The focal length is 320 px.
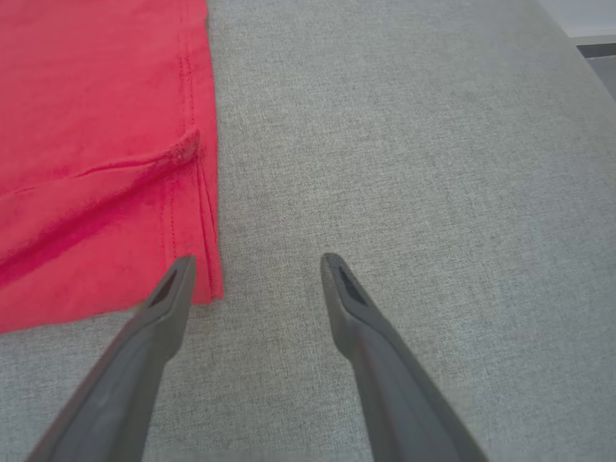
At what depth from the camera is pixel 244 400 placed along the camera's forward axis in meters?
0.126

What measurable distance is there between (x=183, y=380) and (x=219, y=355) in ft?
0.061

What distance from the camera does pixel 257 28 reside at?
0.202 meters

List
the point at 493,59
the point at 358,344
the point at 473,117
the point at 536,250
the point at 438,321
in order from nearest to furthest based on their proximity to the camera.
the point at 358,344, the point at 438,321, the point at 536,250, the point at 473,117, the point at 493,59

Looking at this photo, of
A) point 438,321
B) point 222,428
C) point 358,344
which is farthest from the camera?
point 438,321

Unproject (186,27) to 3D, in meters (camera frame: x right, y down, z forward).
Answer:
(-0.075, -0.126, 0.194)

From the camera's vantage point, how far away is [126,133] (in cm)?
15.9

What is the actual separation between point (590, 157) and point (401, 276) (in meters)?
0.146

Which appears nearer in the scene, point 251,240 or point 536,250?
point 251,240

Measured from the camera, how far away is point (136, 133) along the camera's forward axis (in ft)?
0.523

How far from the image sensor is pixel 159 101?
16.9 cm

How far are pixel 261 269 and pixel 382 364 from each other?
0.276 feet

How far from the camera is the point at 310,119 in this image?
17.8cm

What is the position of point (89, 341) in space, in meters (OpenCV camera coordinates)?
(-0.096, 0.048, 0.124)

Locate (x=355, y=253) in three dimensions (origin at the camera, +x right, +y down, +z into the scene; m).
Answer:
(0.022, 0.011, 0.154)

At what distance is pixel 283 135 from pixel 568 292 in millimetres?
164

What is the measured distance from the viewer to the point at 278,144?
0.555 feet

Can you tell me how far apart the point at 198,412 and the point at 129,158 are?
12.6 cm

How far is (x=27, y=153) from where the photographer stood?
147mm

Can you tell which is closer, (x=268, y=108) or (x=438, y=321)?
(x=438, y=321)

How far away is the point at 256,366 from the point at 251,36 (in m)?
0.191

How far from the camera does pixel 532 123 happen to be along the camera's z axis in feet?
0.667

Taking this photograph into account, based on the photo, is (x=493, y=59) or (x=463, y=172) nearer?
(x=463, y=172)
